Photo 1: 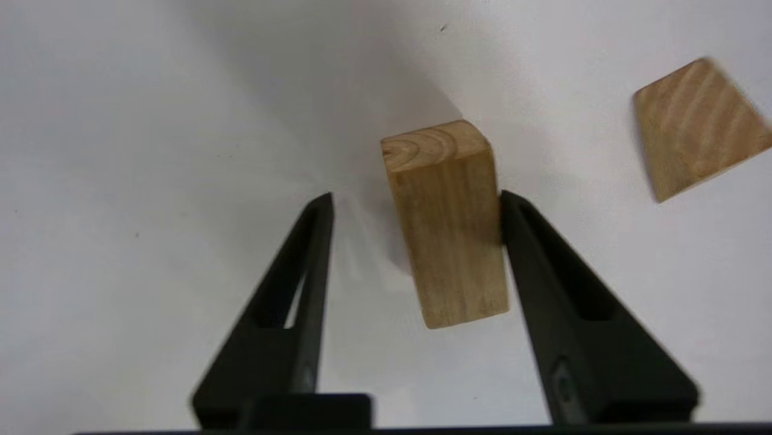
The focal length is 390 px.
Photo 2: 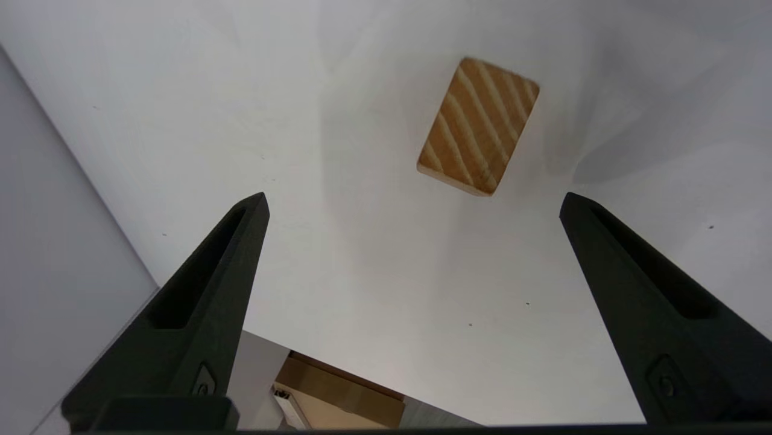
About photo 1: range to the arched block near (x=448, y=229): 12.0 cm
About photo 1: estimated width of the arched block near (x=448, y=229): 3.0 cm
